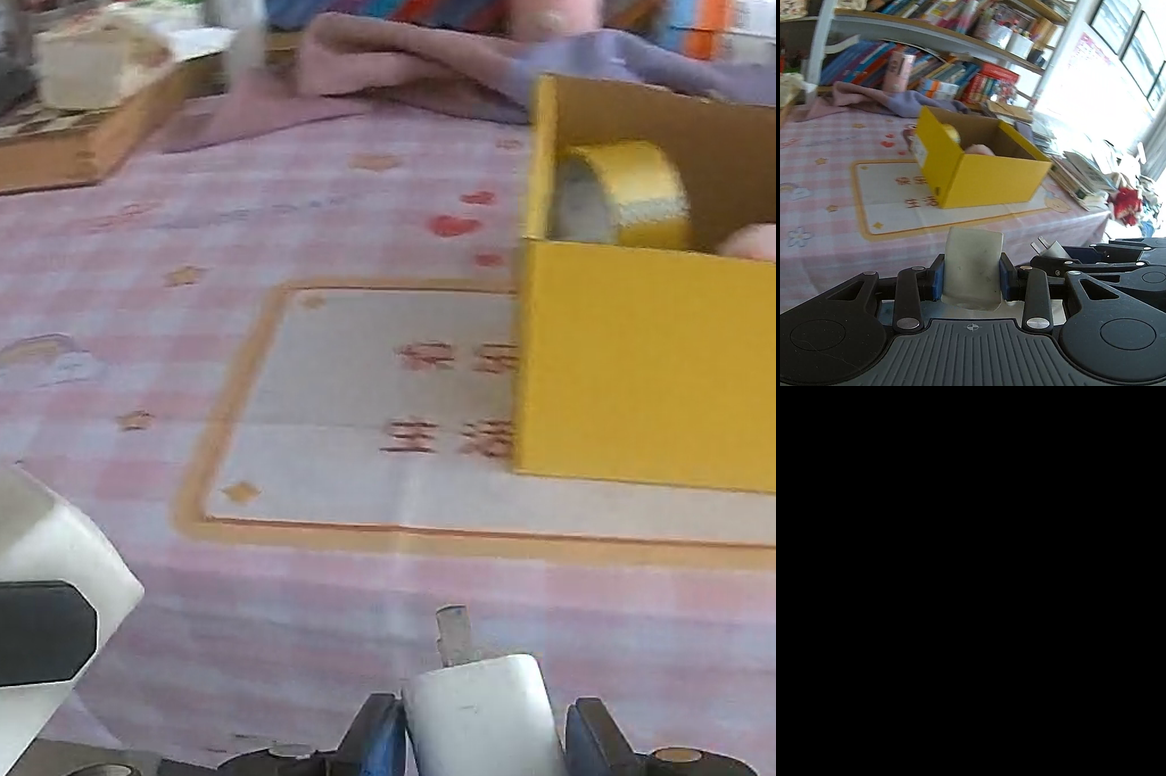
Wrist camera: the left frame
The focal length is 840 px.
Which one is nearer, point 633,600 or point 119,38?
point 633,600

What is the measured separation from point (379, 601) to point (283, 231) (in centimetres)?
31.3

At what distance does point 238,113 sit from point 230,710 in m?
0.504

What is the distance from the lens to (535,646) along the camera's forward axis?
12.80 inches

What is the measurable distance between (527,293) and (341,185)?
1.122 ft

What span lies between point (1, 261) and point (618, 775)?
0.602m

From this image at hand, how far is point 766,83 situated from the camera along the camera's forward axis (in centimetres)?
67.7

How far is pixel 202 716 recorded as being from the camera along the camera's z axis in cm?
41.6

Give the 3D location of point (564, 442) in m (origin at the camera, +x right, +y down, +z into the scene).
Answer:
(0.074, 0.022, 0.355)

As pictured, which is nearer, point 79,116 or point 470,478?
point 470,478

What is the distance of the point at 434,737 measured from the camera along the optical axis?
0.122 metres

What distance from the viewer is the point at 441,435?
1.299 feet

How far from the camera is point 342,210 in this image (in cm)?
59.0

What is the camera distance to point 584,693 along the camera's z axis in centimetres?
33.5

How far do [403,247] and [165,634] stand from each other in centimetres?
28.7

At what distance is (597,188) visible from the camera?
0.429 m

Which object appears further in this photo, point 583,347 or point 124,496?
point 124,496

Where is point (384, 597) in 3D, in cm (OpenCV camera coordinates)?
(-0.2, 8.2, 33.0)

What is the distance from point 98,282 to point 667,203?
356 mm

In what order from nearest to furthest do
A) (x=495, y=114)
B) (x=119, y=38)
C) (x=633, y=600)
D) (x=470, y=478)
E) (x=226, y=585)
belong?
(x=633, y=600) < (x=226, y=585) < (x=470, y=478) < (x=119, y=38) < (x=495, y=114)

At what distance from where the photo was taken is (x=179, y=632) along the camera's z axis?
0.365m

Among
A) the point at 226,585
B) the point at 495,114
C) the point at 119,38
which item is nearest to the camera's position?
the point at 226,585

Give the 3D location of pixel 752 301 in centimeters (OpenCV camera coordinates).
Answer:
(13.3, -3.5, 29.4)
